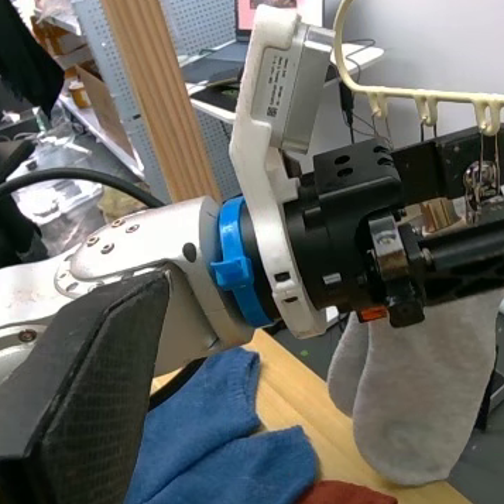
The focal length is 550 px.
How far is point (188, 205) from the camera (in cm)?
21.9
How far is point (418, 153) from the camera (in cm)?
23.2
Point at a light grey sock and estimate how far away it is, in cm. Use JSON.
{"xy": [346, 367], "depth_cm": 35.3}
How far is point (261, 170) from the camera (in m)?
0.193
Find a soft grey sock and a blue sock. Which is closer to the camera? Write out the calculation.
Soft grey sock: at (428, 372), depth ≈ 31.3 cm
Blue sock: at (246, 484), depth ≈ 36.2 cm
Compare the depths: 31.3 < 36.2
Answer: soft grey sock
